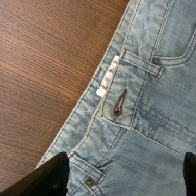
[request] Distance from camera to the spot at pixel (x=173, y=170): does it exceed 0.1 m?
[reply] yep
[request] Taking depth into account, what's the distance between the spot at pixel (x=56, y=182) and the spot at pixel (x=101, y=113)? A rough figure will do.
[reply] Estimated: 0.13 m.
[request] Does the spot at pixel (x=82, y=73) appear closer to the camera than the spot at pixel (x=56, y=182) in this picture?
[reply] nope
[request] What is the distance between the camera and the spot at pixel (x=101, y=50)? A rough figure will do.
[reply] I'd estimate 0.21 m.
[request] Give the depth of the spot at pixel (x=163, y=11) relative to the camera. A rough figure will do.
[reply] Roughly 0.20 m from the viewpoint.
[request] How far into the scene is the spot at pixel (x=101, y=113), counting from the camera? A rough figure will do.
[reply] Maybe 0.21 m.
[request] What depth does the camera see the spot at pixel (x=106, y=111) at? A rough figure will do.
[reply] I'd estimate 0.21 m.
